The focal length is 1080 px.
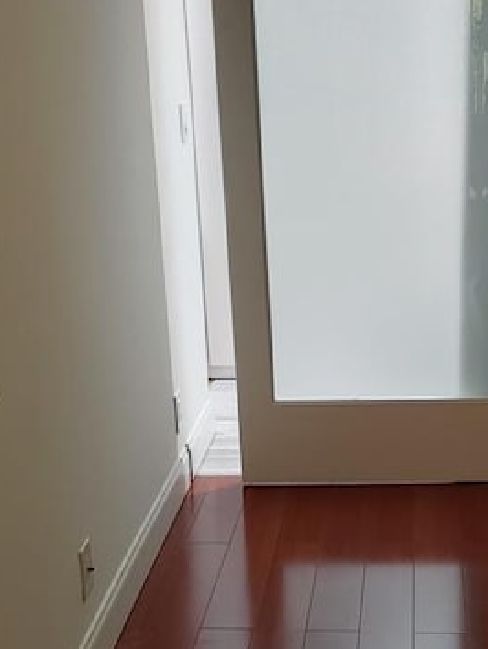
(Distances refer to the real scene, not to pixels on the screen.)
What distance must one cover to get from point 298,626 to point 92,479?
0.64 m

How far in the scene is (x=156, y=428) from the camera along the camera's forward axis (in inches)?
127

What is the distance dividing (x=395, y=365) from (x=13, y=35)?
1743mm

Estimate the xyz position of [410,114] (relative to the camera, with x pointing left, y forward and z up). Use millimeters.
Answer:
(-504, 3284, 631)

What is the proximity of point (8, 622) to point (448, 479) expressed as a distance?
5.99 ft

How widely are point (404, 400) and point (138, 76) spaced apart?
1.28 metres

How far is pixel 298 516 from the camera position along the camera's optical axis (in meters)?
3.32

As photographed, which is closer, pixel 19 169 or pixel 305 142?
pixel 19 169

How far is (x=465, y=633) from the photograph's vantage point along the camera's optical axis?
2575 millimetres

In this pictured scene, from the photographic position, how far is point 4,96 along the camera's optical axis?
2095 mm

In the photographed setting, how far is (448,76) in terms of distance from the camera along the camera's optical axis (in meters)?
3.24

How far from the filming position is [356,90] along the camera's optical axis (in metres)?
3.29

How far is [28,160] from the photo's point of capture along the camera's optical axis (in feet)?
7.25

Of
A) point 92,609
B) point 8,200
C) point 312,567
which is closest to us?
point 8,200

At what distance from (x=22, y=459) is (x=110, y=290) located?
29.1 inches

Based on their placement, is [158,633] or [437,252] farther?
[437,252]

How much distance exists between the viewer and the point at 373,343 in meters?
3.46

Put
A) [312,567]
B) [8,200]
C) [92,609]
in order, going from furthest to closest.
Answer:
1. [312,567]
2. [92,609]
3. [8,200]

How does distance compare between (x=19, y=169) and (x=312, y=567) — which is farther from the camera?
(x=312, y=567)

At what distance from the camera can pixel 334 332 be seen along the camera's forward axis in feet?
11.4

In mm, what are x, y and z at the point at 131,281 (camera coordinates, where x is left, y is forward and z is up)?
(299, 2964, 112)

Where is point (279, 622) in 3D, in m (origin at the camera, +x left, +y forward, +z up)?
(-0.09, 2.70, -0.76)

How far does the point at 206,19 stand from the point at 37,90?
2.24 m
